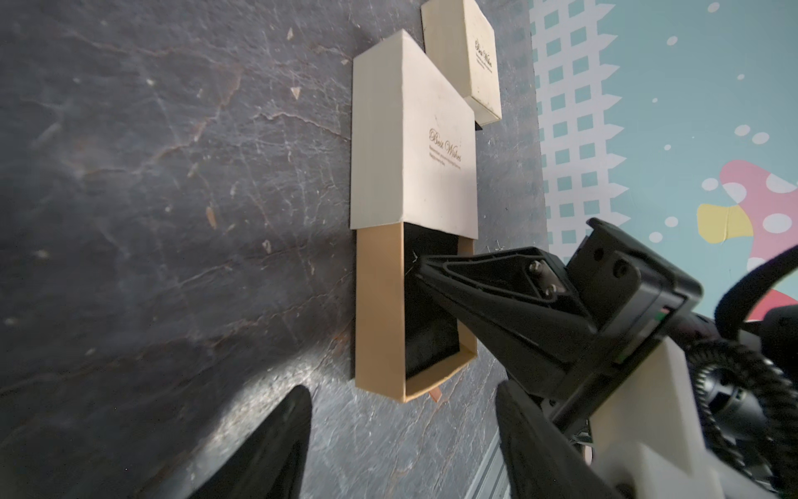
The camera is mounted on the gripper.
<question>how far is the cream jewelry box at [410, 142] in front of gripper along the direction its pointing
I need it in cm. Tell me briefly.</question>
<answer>Around 8.2 centimeters forward.</answer>
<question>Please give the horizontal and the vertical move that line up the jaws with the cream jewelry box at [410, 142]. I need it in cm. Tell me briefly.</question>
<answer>0.4 centimeters to the right and 6.7 centimeters up should do it.</answer>
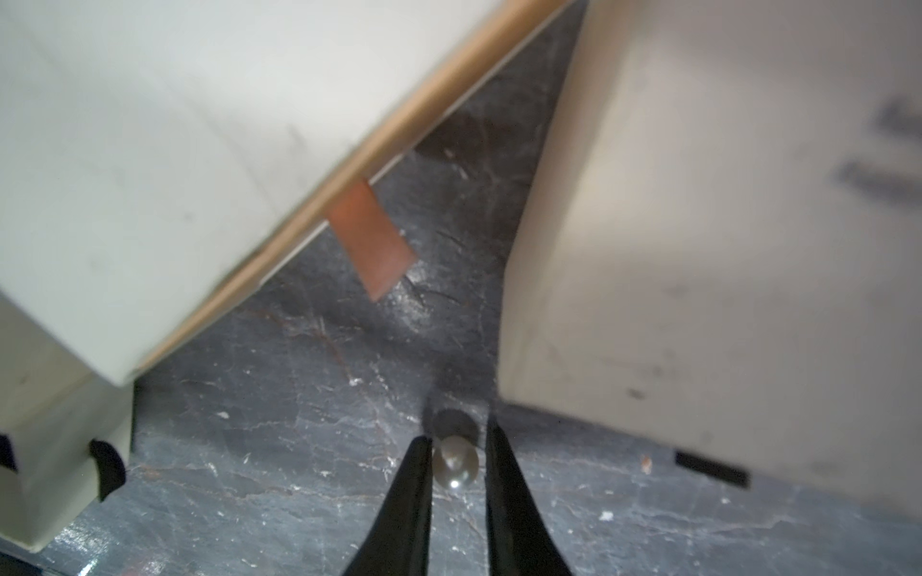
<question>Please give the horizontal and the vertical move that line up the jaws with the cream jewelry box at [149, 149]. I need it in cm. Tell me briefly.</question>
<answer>3.6 centimeters to the left and 8.4 centimeters up should do it.</answer>
